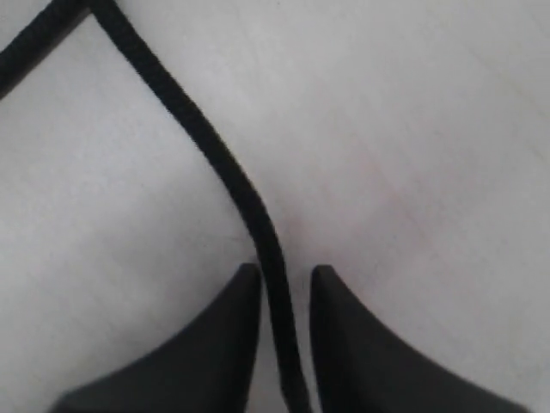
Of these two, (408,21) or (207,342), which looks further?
(408,21)

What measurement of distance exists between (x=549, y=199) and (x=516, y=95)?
0.04 m

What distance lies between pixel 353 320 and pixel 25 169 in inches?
3.85

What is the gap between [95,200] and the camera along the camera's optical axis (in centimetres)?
12.3

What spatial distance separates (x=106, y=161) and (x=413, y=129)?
9.4 cm

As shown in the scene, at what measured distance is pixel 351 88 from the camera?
13.2 cm

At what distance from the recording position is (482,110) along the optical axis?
5.43 inches

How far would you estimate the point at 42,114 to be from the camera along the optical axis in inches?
4.74

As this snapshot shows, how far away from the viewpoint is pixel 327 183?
0.13m

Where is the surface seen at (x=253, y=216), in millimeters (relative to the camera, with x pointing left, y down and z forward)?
(6, 8, 126)

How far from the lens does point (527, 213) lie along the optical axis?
0.14 meters

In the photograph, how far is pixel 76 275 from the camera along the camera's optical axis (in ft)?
0.40

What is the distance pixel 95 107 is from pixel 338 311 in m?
0.09

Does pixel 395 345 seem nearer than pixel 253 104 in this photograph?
Yes

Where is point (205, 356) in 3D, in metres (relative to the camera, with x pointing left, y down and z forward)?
(0.011, 0.027, 0.070)

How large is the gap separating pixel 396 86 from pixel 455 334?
82 mm

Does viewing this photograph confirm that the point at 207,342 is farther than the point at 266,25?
No

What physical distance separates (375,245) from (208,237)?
2.07 inches

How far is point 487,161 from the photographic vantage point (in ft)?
0.46

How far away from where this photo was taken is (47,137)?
12.1 centimetres

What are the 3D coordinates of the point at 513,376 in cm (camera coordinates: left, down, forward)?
(-8.0, 6.2, 14.2)
